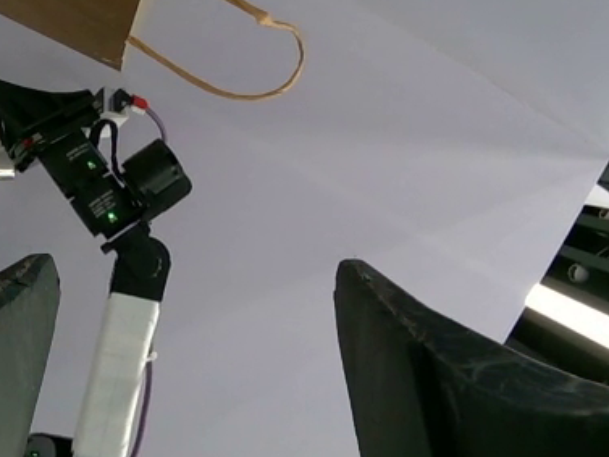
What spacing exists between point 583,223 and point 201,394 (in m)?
2.216

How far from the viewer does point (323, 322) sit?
98.3 centimetres

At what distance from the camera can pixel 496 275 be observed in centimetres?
104.0

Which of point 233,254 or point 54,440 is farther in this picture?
point 233,254

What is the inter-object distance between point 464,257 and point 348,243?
7.39 inches

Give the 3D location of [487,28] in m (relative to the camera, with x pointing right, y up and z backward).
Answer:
(0.228, 0.254, -0.828)

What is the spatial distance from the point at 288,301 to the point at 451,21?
452 millimetres

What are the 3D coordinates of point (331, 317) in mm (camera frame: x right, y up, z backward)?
(39, -134, -985)

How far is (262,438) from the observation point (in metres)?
0.992

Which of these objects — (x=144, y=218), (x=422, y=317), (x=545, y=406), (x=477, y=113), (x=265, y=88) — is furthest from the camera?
(x=477, y=113)

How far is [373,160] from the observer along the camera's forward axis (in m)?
0.960

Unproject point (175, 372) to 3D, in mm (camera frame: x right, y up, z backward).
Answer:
(-194, -215, -942)

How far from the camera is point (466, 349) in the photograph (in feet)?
0.310

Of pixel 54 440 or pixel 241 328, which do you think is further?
pixel 241 328

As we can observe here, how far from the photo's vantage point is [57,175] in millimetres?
630

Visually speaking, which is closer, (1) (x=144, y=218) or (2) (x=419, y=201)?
(1) (x=144, y=218)

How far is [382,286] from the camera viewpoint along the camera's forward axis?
0.124m

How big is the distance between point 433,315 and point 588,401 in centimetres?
4.1

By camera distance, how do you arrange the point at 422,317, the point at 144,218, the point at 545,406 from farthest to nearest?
the point at 144,218 → the point at 422,317 → the point at 545,406

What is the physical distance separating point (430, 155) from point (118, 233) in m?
0.517

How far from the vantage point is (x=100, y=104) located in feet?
2.263

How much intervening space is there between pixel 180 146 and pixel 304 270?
262 millimetres

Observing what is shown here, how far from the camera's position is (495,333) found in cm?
105.7
